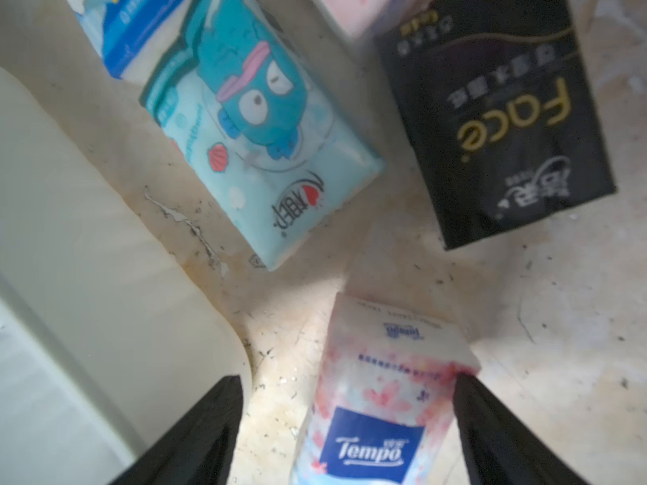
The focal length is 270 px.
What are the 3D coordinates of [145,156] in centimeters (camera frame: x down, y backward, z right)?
(-3.8, -13.3, -8.4)

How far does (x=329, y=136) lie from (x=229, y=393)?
0.262ft

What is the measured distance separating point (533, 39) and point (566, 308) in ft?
0.275

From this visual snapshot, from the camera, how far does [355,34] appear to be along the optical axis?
0.241 ft

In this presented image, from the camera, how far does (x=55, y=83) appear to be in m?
0.139

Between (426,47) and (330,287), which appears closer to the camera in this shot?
(426,47)

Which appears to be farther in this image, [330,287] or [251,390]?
[251,390]

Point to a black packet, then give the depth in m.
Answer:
(500, 126), 0.068 m

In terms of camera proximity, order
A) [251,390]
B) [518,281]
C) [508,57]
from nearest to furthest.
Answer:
1. [508,57]
2. [518,281]
3. [251,390]

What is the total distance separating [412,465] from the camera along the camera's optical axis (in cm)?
8.9

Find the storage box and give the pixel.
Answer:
(67, 218)

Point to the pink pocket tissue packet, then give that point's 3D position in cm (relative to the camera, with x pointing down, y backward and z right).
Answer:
(378,402), at (4.5, -8.2, 1.7)

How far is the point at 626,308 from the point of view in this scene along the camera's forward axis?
8.9 cm

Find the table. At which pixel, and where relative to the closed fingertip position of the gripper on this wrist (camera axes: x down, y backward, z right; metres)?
[571,315], offset (-0.024, 0.001, 0.084)

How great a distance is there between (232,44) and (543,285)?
127 millimetres

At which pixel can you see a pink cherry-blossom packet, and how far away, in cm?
(386, 378), 8.2 cm

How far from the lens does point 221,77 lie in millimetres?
82

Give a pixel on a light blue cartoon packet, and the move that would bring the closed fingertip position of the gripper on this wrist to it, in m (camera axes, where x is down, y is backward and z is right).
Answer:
(260,138), offset (-0.078, 0.013, -0.025)

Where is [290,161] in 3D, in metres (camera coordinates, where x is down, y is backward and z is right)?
(-0.023, -0.082, -0.010)

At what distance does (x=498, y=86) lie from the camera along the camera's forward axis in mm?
66

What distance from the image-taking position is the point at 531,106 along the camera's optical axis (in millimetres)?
65

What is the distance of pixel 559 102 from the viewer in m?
0.063

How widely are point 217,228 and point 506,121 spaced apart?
0.119m
